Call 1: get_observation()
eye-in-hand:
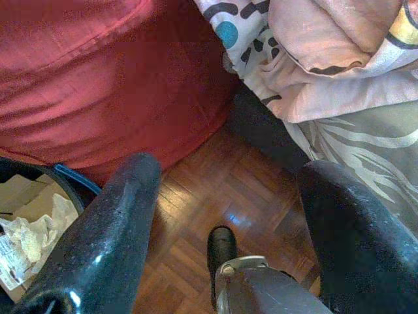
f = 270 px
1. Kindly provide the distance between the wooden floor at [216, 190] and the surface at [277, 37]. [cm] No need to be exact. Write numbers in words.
forty-six centimetres
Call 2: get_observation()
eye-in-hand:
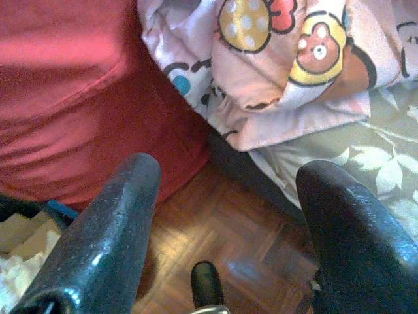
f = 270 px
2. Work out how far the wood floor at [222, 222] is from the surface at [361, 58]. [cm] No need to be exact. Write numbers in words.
fifty-three centimetres
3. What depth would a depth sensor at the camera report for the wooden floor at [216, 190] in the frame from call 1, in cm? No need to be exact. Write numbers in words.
sixty-seven centimetres
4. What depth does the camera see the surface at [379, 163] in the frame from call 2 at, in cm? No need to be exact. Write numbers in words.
thirty-two centimetres
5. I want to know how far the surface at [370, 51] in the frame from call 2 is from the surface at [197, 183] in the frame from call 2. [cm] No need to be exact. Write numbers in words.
fifty-four centimetres
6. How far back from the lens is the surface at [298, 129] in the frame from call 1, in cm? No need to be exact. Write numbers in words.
forty-two centimetres
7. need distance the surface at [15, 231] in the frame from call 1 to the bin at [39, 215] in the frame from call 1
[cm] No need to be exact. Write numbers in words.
five centimetres
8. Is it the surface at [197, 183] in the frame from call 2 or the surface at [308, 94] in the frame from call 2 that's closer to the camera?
the surface at [308, 94] in the frame from call 2
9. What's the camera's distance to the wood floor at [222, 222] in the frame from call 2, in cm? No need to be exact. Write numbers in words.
seventy centimetres
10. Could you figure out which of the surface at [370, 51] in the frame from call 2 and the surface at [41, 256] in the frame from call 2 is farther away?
the surface at [41, 256] in the frame from call 2
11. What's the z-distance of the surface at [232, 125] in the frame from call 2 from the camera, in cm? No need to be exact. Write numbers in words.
thirty-seven centimetres
